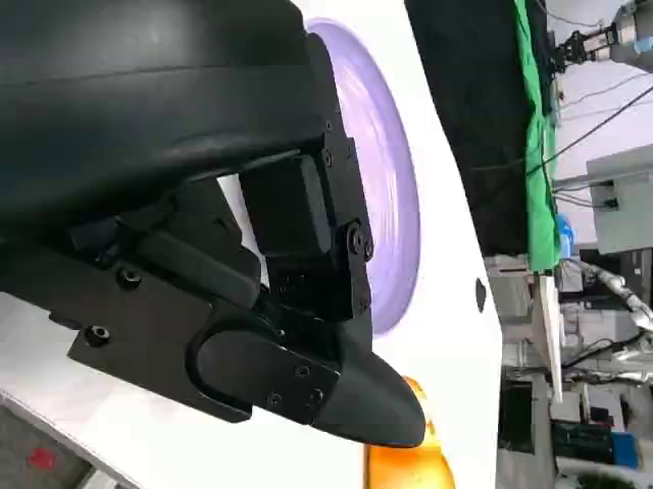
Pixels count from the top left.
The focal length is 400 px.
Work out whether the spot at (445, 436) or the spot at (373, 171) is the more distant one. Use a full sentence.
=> Of the two, the spot at (445, 436) and the spot at (373, 171), the farther is the spot at (445, 436).
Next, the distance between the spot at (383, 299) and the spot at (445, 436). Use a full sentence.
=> The distance of the spot at (383, 299) from the spot at (445, 436) is about 240 millimetres.
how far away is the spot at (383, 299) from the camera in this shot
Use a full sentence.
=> The camera is separated from the spot at (383, 299) by 302 millimetres.
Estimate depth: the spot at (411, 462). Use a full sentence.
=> From the lens, the spot at (411, 462) is about 271 millimetres away.
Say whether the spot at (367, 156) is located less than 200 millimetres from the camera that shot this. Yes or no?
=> no
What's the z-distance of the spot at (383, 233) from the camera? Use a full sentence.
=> The distance from the camera to the spot at (383, 233) is 318 millimetres.
